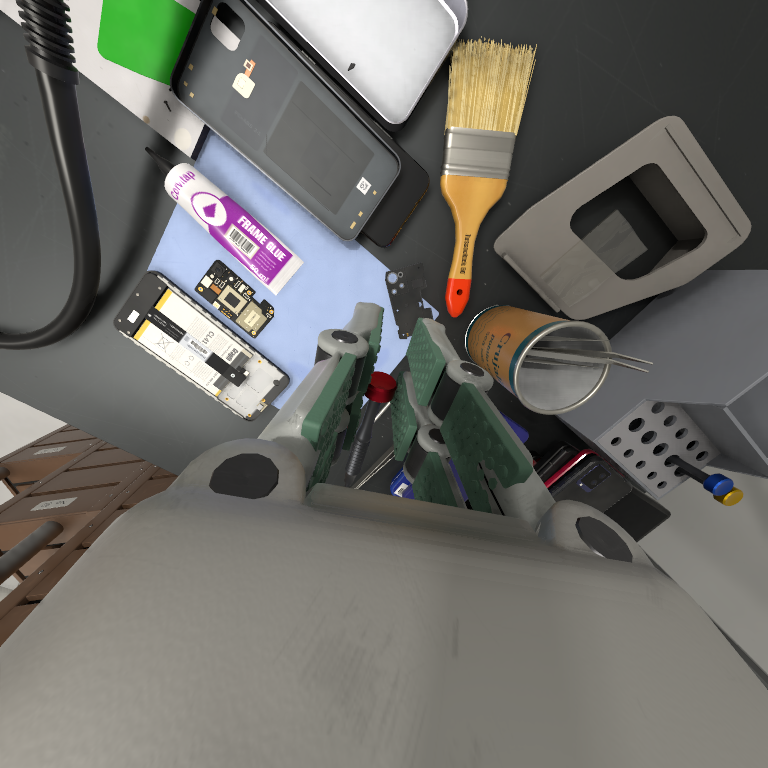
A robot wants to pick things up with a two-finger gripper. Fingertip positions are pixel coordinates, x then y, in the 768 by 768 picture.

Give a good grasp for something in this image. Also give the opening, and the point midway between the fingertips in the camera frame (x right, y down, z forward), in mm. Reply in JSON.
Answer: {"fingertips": [[216, 256], [257, 201]], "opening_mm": 60, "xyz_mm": [-129, -135, 242]}

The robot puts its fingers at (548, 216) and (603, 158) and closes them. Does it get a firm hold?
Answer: No

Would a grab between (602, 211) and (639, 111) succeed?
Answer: Yes

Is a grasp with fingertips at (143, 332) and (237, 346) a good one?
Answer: No

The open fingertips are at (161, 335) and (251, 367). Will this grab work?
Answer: No

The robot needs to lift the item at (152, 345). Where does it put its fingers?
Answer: [[185, 382], [234, 321]]

